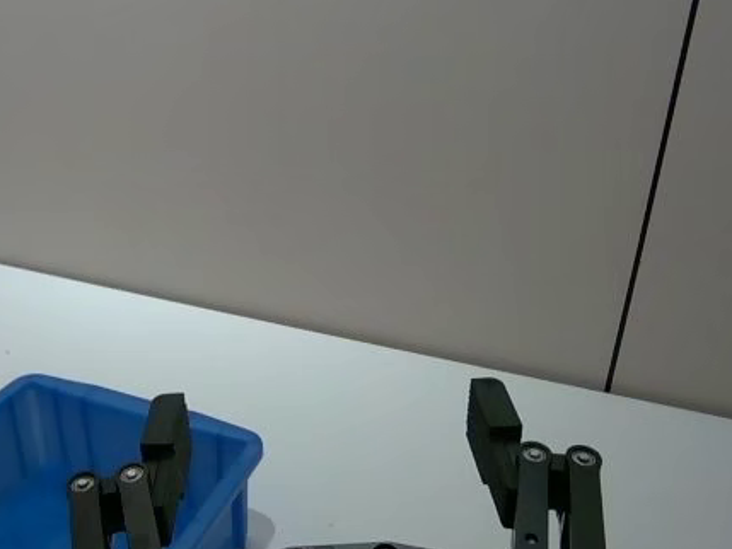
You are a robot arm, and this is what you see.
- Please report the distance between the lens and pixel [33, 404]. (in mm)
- Approximately 433 millimeters
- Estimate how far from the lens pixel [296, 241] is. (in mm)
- Approximately 626 millimeters
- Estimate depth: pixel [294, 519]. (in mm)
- Approximately 443 millimeters
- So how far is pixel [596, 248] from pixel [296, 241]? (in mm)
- Approximately 259 millimeters
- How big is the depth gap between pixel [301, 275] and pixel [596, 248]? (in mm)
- Approximately 94 millimeters
